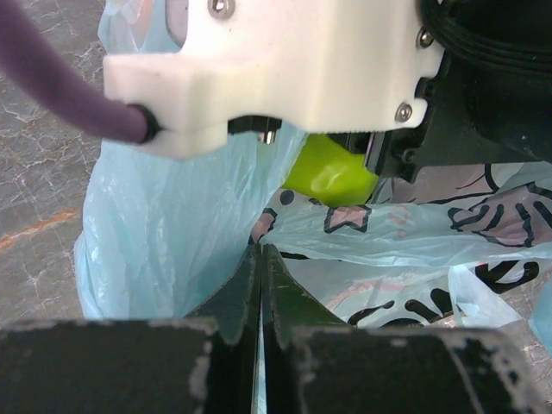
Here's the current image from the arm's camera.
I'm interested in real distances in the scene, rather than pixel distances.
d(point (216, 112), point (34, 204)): 168 mm.
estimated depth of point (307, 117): 84 mm.
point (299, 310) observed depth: 85 mm.
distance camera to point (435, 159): 119 mm.
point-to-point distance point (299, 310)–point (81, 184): 166 mm.
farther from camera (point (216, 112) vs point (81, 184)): Point (81, 184).
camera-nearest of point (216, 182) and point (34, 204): Point (216, 182).
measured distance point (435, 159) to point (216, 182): 77 mm.
